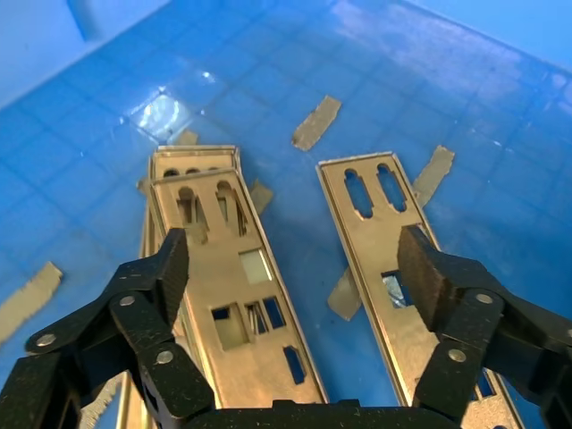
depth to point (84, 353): 9.5 cm
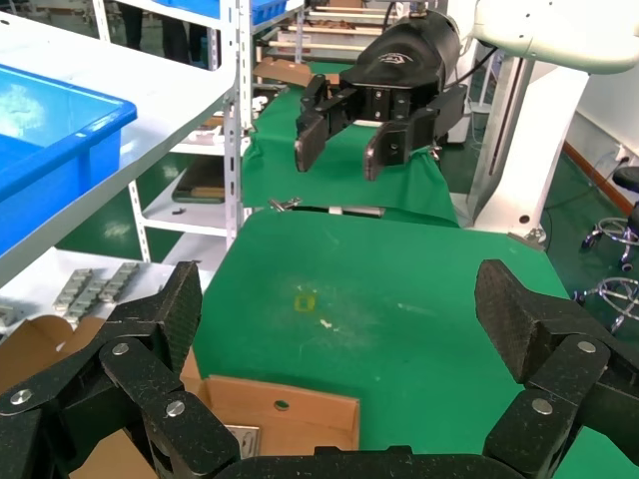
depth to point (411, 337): 63.4 cm
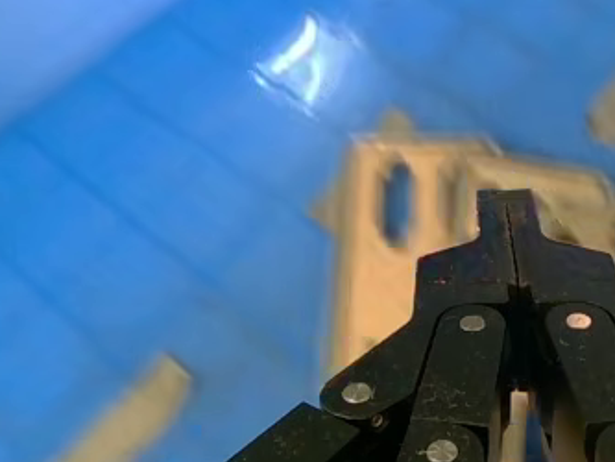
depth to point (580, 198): 22.4 cm
